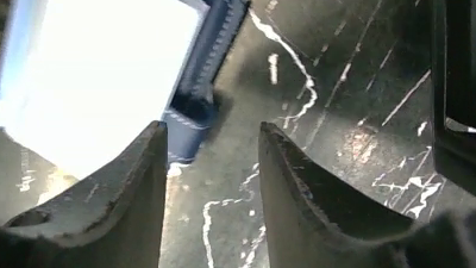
Q1. Q: how far are the fingertips from the blue card holder at <189, 114>? Use a full sentence.
A1. The separation between the fingertips and the blue card holder at <189, 114> measures 25 mm.

